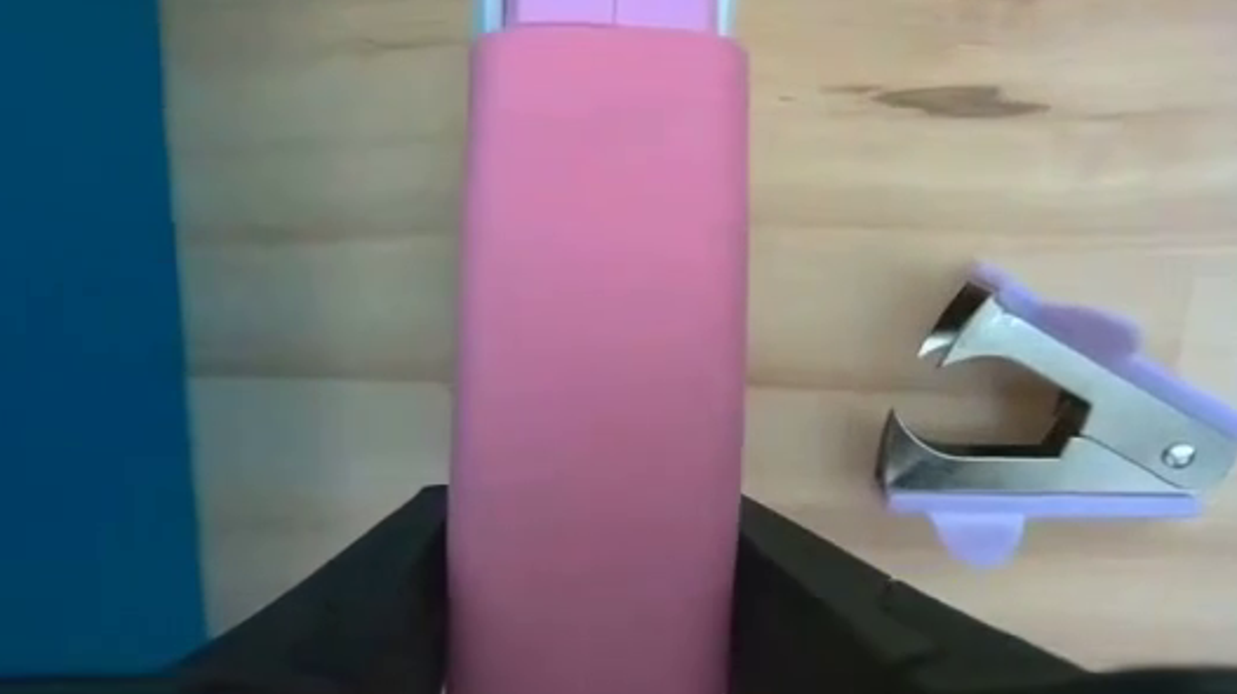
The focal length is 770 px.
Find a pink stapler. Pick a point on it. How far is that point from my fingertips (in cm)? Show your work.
Where the fingertips would meet: at (582, 517), depth ~ 10.9 cm
Pink stapler: at (593, 311), depth ~ 8.3 cm
Forward = object depth - fingertip depth = 8.3 - 10.9 = -2.6 cm
Right of the fingertips ~ -0.1 cm
Down from the fingertips ~ -2.7 cm
Distance = sqrt(forward**2 + right**2 + down**2) = sqrt((-2.6)**2 + (-0.1)**2 + (-2.7)**2) = 3.7 cm
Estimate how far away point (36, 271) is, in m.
0.10
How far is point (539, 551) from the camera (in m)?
0.08
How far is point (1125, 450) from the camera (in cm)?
12.4
